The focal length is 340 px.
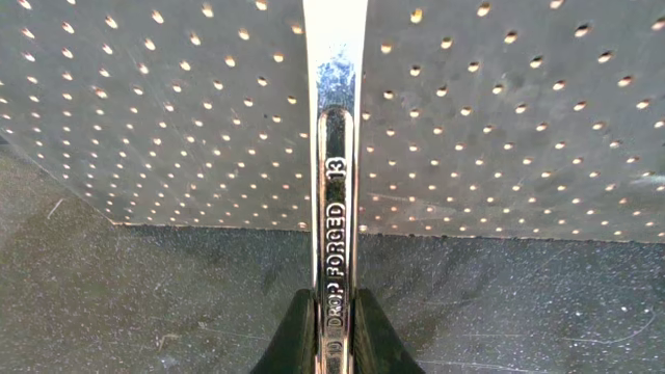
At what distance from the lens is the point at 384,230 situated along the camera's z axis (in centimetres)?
28.0

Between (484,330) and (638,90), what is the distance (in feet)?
0.55

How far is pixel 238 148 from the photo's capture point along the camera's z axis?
224 mm

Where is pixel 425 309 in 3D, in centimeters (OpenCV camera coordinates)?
(7.4, 8.9, 24.8)

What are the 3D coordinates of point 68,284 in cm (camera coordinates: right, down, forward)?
(-24.9, 9.3, 32.3)

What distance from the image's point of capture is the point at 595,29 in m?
0.13

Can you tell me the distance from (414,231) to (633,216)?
0.468ft

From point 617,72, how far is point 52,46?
277 mm

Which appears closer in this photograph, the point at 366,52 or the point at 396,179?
the point at 366,52

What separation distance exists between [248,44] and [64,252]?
326mm

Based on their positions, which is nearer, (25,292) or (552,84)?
(552,84)

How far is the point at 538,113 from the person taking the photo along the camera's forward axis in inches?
6.60

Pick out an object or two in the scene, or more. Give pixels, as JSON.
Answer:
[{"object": "wrench shaft", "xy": [338, 156]}]

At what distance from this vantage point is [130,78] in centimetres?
18.9

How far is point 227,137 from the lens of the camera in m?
0.22

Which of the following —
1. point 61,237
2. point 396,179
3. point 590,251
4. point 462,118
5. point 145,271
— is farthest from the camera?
point 61,237

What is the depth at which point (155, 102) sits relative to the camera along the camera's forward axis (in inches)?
7.92

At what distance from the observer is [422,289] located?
256mm
